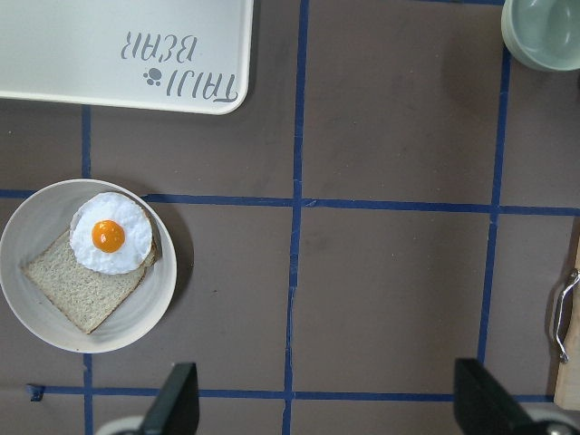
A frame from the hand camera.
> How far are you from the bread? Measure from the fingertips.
40.9 centimetres
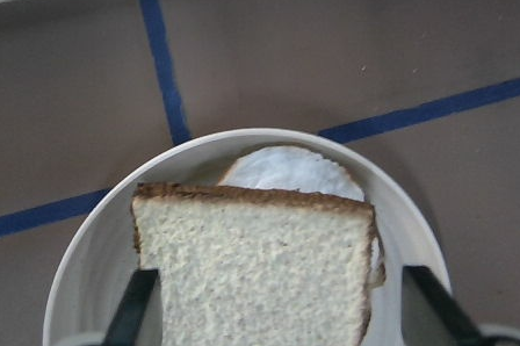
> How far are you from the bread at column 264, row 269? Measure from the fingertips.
8.4 centimetres
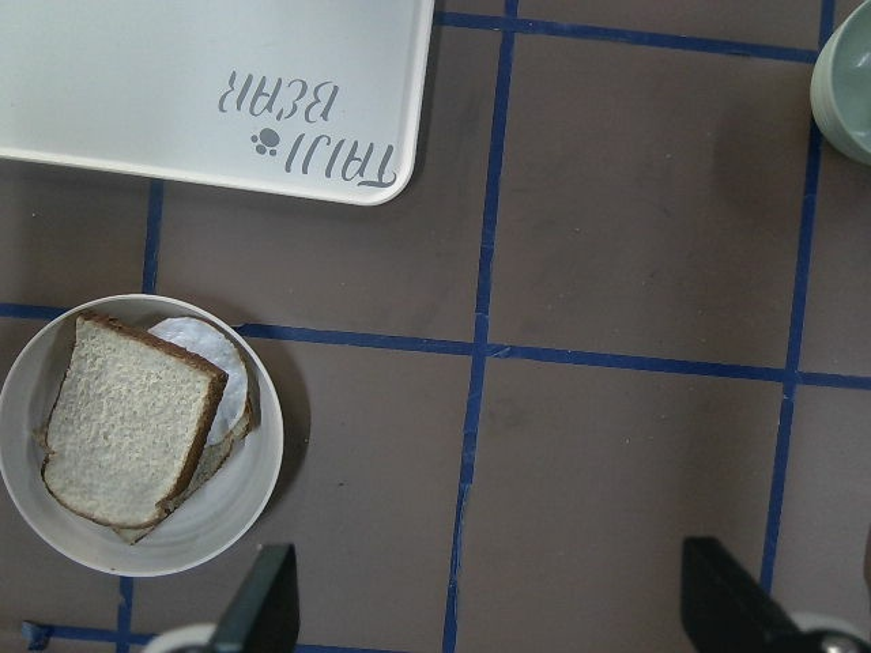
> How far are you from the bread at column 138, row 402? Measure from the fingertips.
33.7 centimetres
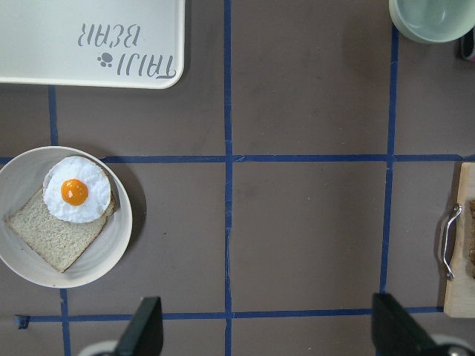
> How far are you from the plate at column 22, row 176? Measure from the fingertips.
44.7 centimetres
